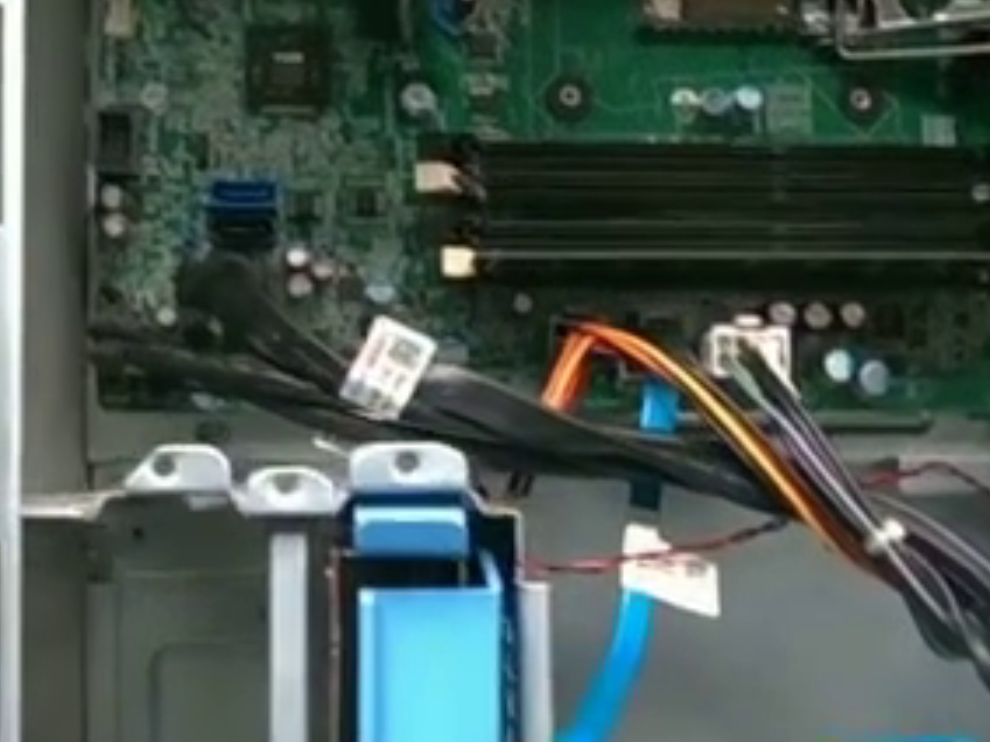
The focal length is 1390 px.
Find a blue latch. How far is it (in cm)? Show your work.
Location: (432, 642)
Endpoints: (358, 636), (508, 631)
Size in pixels = √((508 - 358)² + (636 - 631)²) = 150 px
Actual size ≈ 2.2 cm
Distance from the camera = focal length · actual size / size in pixels = 1390 · 2.2 / 150 = 20.4 cm
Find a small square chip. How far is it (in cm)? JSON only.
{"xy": [285, 57], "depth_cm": 34.9}
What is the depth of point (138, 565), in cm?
35.8
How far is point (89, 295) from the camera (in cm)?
34.5
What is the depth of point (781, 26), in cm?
35.3
